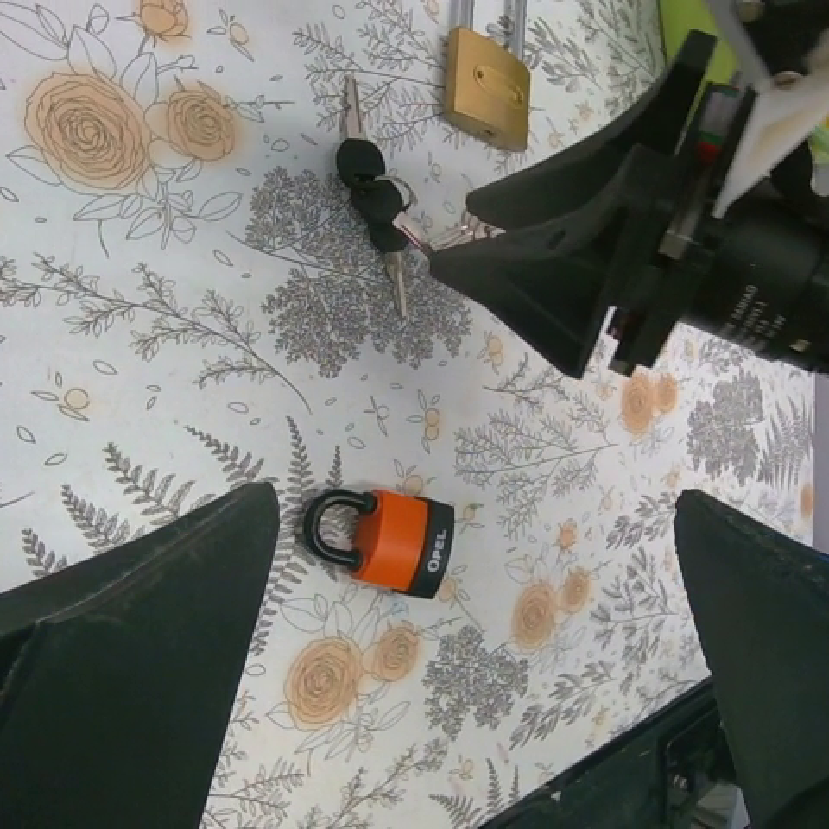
Prompt: From the camera's view, is it untrue that the key located at (361, 163) is not to the left of the brass padlock located at (487, 85)?
Response: Yes

Prompt: Would a block dropped immediately to the image-left of the key located at (361, 163) crowd the space between the key located at (361, 163) and the brass padlock located at (487, 85)?
Response: No

Prompt: If the gripper ignored the item closer to the image's top edge, which of the orange padlock located at (399, 551) or the key located at (361, 163) would it pick?
Response: The orange padlock

Prompt: Would the brass padlock located at (487, 85) have a smaller row number than the orange padlock located at (399, 551) in an image array where row 0 is the top?
Response: Yes

